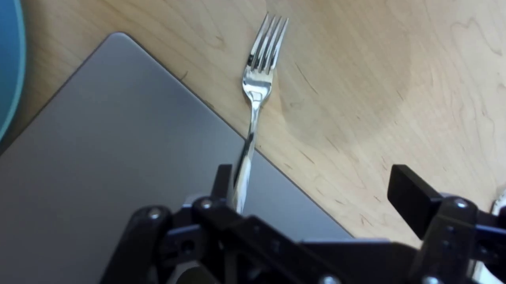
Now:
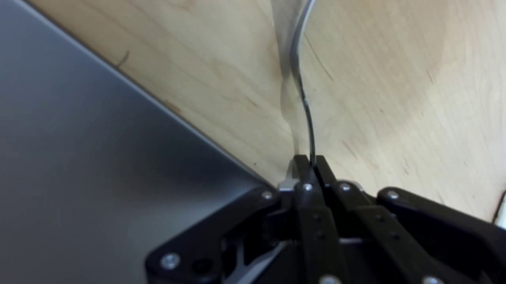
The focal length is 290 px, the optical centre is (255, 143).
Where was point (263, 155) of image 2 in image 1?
[266, 141]
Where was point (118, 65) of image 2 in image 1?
[181, 79]
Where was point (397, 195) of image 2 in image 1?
on the gripper
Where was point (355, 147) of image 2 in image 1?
[337, 143]
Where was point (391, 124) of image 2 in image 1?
[368, 129]
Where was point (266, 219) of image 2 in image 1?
on the gripper
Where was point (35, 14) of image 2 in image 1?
[147, 54]
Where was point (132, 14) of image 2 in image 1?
[191, 52]
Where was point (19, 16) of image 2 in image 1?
[140, 55]
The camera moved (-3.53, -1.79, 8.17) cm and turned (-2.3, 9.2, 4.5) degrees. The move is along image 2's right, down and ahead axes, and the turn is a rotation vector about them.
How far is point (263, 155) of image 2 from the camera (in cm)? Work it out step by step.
Same point in image 1: (266, 141)
Lens distortion: small
With the camera's turn undone = (266, 141) rotated by (2.3, -9.2, -4.5) degrees = (219, 130)
Parallax in x = 219 - 263 = -44 px
Pixels from centre = 219 - 255 = -36 px
Depth = (focal length * move right - pixels from centre * move ahead) / parallax = (290 * (-3.53) - (-36) * 8.17) / (-44) = (-1023.7 - (-294.12)) / (-44) = -729.58 / (-44) = 16.6 cm
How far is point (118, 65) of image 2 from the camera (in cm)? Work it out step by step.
Same point in image 1: (181, 79)
Lens distortion: small
With the camera's turn undone = (181, 79) rotated by (2.3, -9.2, -4.5) degrees = (122, 71)
Parallax in y = 71 - 65 = 6 px, too small to triangulate
Depth by eye: about 11.9 cm
